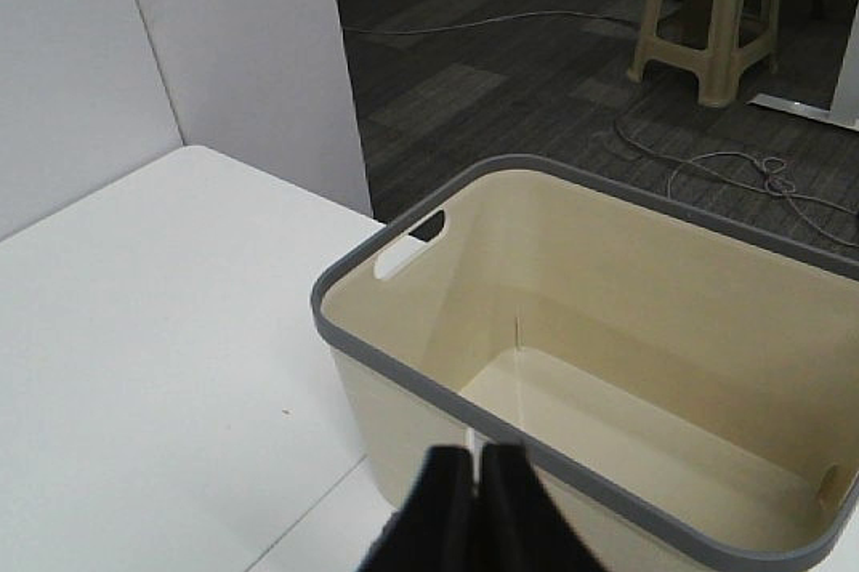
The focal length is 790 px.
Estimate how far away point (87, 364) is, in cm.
81.9
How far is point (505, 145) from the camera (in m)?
2.550
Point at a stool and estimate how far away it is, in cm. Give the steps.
Pixel: (713, 18)
Edges: (644, 3), (777, 34)
Size in pixels = √((777 − 644)² + (34 − 3)²) = 137 px
True size ≈ 47.9 cm
Distance from the camera = focal length × true size / size in pixels = 790 × 47.9 / 137 = 276.2 cm
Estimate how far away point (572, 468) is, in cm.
42.4
